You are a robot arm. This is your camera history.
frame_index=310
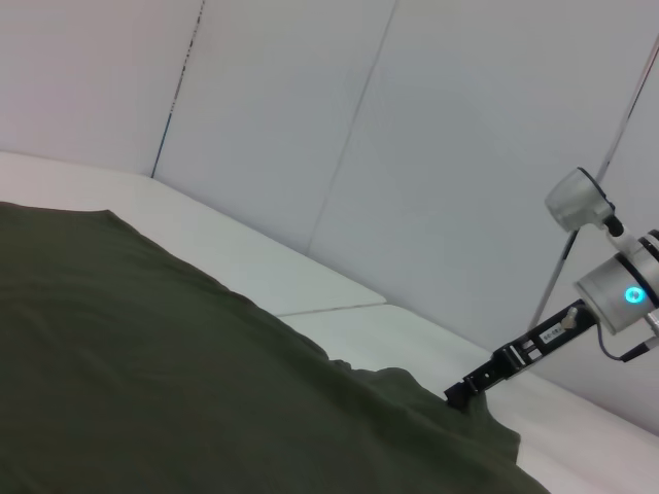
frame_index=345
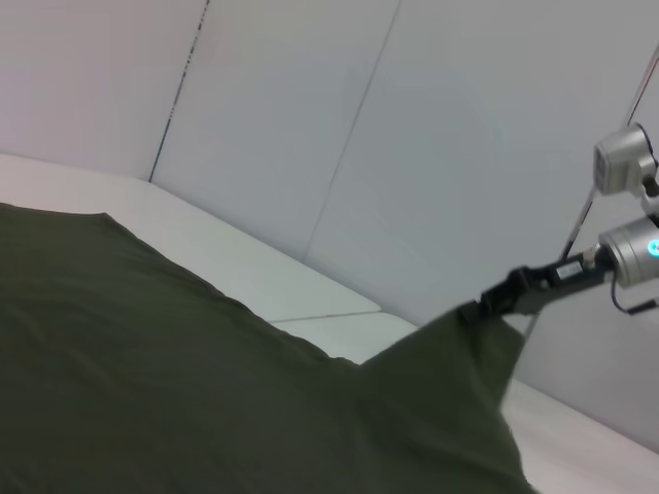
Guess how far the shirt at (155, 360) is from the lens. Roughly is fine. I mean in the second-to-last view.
Close to 0.48 m.
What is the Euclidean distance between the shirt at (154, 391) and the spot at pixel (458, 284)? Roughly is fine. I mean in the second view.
About 0.57 m.
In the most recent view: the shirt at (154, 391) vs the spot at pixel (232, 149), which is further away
The more distant is the spot at pixel (232, 149).
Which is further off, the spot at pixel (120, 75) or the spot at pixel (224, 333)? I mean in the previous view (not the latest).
The spot at pixel (120, 75) is further.
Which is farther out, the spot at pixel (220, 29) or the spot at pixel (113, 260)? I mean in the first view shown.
The spot at pixel (220, 29) sits farther back.
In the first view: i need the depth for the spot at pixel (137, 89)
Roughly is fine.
It's 1.12 m away.
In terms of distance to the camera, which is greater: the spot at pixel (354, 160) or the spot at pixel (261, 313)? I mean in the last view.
That would be the spot at pixel (354, 160).
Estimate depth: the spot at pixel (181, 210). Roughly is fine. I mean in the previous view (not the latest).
Looks like 1.03 m.
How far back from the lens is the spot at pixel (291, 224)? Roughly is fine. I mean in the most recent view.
Its depth is about 1.07 m.
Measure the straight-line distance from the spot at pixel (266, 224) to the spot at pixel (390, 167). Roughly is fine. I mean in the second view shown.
Somewhere around 0.25 m.
